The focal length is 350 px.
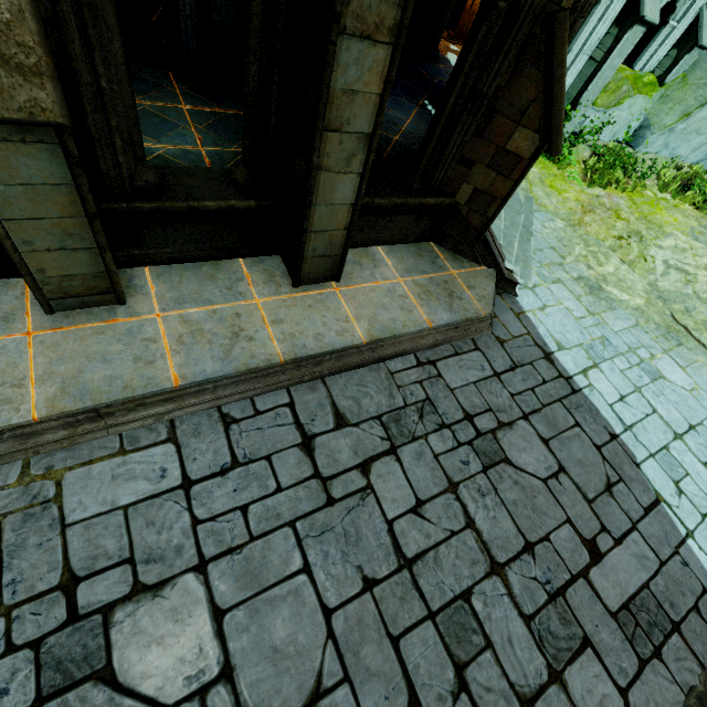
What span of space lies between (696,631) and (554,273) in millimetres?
5984

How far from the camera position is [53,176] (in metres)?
2.66

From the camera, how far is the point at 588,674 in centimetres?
344

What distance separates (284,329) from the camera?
4.32m

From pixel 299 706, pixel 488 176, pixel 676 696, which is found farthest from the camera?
pixel 488 176

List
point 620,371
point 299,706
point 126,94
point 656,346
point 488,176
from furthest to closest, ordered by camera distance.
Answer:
point 656,346 > point 620,371 > point 488,176 > point 126,94 > point 299,706

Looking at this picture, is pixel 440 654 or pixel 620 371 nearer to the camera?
pixel 440 654

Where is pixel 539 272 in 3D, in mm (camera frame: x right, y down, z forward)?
(3869, -1688, 7348)

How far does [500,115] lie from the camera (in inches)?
185

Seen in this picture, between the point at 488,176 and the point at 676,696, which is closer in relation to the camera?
the point at 676,696

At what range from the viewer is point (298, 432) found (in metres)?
3.96

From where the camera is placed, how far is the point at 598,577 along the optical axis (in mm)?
4023

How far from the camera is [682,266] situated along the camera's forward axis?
8.70 metres

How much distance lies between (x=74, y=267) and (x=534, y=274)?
295 inches

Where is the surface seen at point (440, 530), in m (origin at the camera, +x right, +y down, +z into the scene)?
(0.93, 1.91, 3.81)

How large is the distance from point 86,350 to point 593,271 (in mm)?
9480

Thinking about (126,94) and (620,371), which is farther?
(620,371)

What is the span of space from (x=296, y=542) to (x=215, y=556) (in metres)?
0.71

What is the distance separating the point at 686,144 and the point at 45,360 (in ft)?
55.8

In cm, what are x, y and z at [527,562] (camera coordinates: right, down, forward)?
(191, 230, 389)

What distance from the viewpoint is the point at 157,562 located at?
298cm

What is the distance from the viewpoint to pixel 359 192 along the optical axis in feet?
13.3

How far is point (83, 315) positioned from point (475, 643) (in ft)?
16.6
